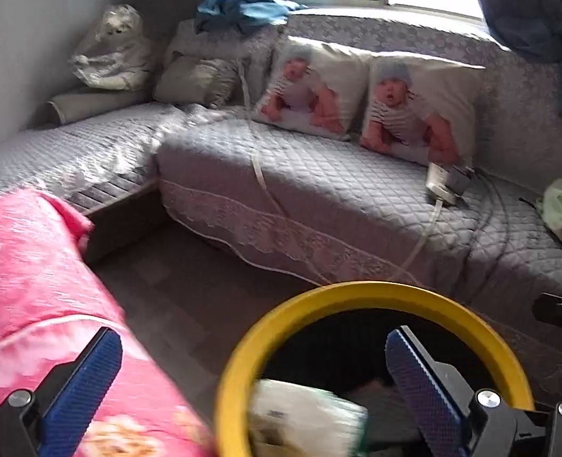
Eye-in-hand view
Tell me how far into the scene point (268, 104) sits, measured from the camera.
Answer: ~118.8 centimetres
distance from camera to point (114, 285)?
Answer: ~104.4 centimetres
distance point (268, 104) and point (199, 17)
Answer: ~75.1 centimetres
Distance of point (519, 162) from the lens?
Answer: ~90.0 centimetres
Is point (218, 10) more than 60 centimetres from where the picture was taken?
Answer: Yes
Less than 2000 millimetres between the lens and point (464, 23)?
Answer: Yes
